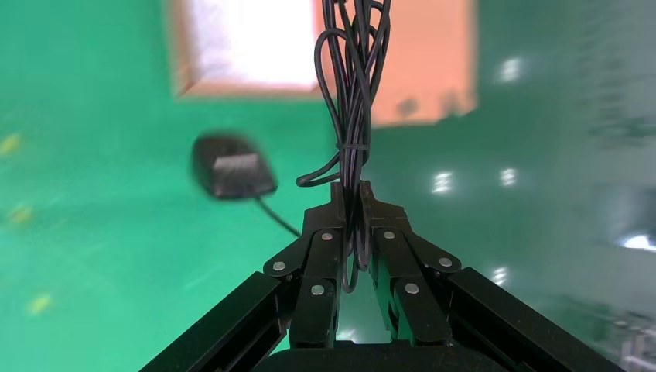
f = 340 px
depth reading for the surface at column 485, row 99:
51.5 cm
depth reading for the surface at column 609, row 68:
61.7 cm
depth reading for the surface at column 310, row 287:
9.0 cm
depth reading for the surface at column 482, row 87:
50.9 cm
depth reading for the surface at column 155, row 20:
32.9 cm
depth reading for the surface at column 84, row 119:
30.3 cm
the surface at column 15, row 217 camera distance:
28.1 cm
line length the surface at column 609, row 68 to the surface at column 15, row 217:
88.5 cm
